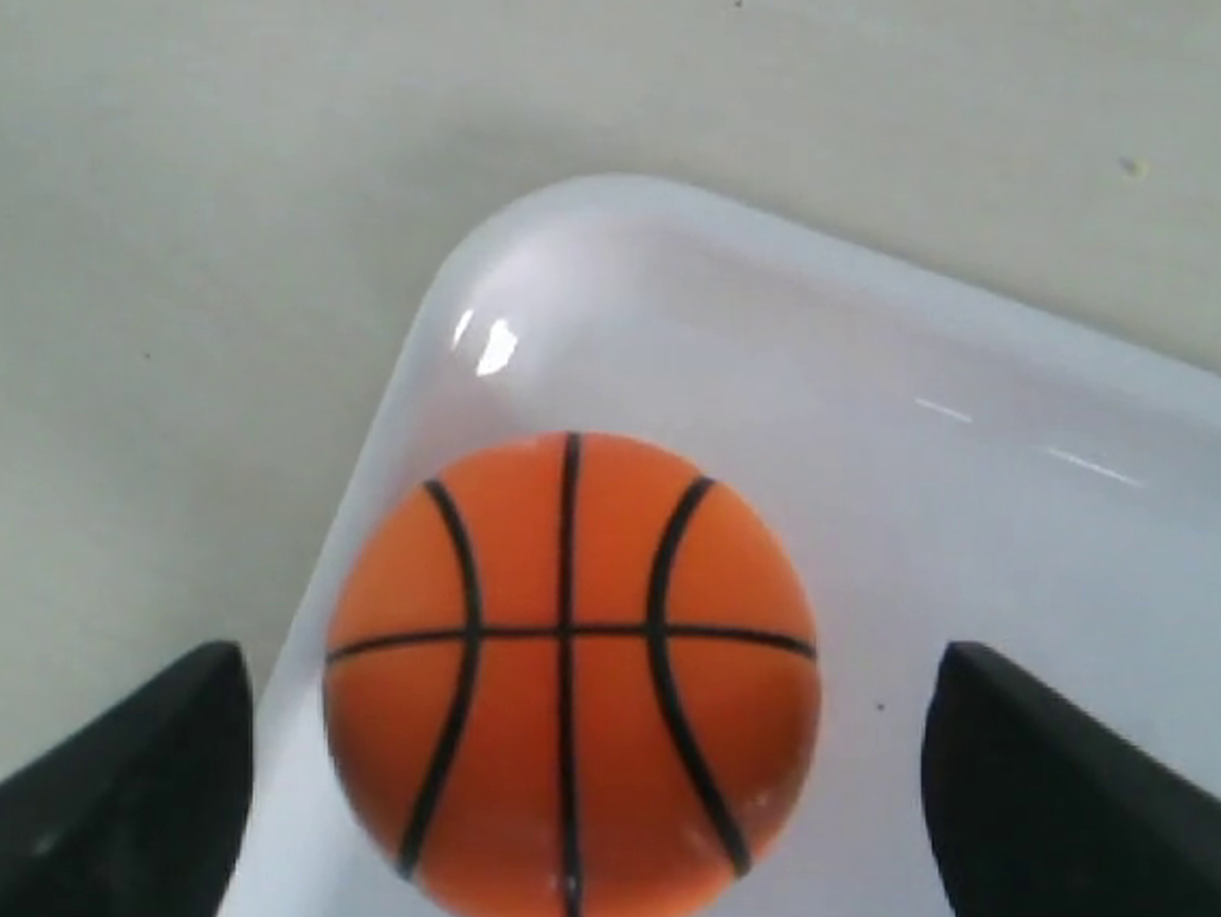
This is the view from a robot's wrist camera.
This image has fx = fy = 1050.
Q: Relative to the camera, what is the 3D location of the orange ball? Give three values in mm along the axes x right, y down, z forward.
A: (-2, 23, 103)
